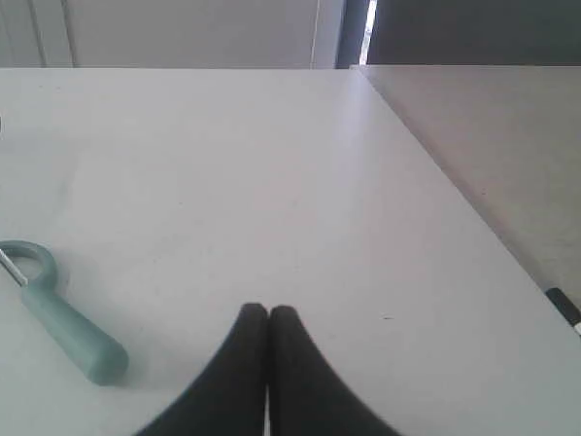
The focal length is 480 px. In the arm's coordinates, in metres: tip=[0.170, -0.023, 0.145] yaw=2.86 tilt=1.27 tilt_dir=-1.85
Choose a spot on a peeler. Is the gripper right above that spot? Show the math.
Peeler: at (56, 314)
Going straight down, the gripper lands: below the image
Offset right in the image ≈ -0.135 m
Offset up in the image ≈ 0.132 m
Image right, in the arm's axes = (cos(yaw), sin(yaw)) = (cos(2.86), sin(2.86)) = (-0.961, 0.278)
Image up, in the arm's axes = (-sin(yaw), cos(yaw)) = (-0.278, -0.961)
Move = offset right * image right + offset up * image up = -0.135 * (-0.961, 0.278) + 0.132 * (-0.278, -0.961) = (0.093, -0.164) m
New position = tip + move = (0.170, -0.023) + (0.093, -0.164) = (0.263, -0.187) m
Length of the move = sqrt(0.093^2 + (-0.164)^2) = 0.189 m
Lined up (within 0.02 m)? 0.189 >= 0.02, so no
